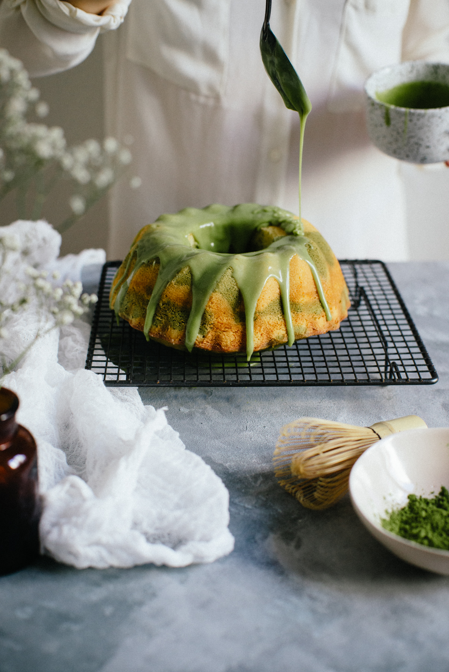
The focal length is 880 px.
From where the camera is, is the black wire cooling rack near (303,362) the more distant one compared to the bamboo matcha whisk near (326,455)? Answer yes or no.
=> yes
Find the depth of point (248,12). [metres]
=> roughly 0.935 m
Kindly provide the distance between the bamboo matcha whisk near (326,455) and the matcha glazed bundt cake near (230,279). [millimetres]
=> roughly 187 mm
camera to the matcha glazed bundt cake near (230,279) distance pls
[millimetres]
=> roughly 759 mm
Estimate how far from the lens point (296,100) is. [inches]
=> roughly 28.2 in
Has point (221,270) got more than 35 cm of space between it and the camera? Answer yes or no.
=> yes
